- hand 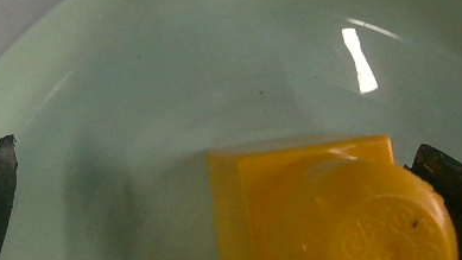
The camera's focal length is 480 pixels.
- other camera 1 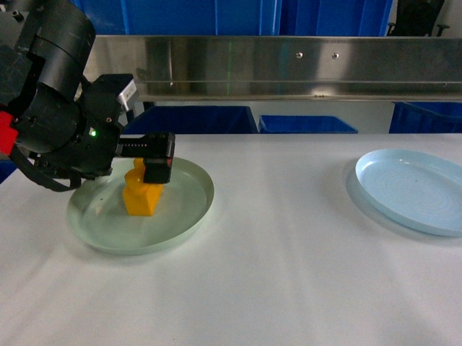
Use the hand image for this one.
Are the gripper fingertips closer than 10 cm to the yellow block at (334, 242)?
Yes.
